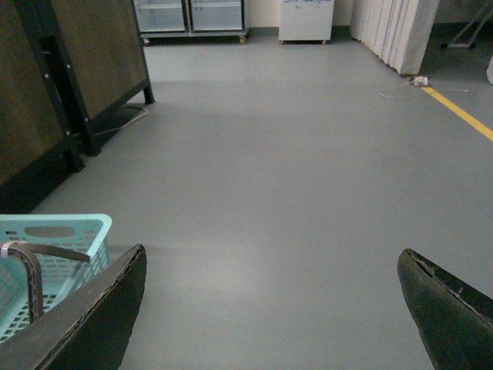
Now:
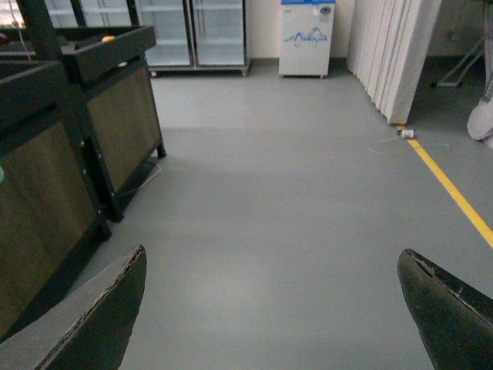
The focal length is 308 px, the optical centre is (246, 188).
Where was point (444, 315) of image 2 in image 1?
on the gripper
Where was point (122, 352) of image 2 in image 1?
on the gripper
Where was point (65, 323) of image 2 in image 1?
on the gripper
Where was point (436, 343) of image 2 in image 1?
on the gripper
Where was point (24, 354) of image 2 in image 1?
on the gripper
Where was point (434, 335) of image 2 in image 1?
on the gripper
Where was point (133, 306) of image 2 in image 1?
on the gripper
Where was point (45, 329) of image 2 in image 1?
on the gripper
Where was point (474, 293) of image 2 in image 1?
on the gripper
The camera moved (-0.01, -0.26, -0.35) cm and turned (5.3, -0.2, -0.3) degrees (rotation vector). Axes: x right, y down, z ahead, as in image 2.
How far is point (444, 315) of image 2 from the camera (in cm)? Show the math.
Match in image 1: it moves with the camera, so can't triangulate
Depth by eye ≈ 7.9 cm
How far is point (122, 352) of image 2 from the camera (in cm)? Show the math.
Match in image 1: it moves with the camera, so can't triangulate
Depth by eye ≈ 8.5 cm
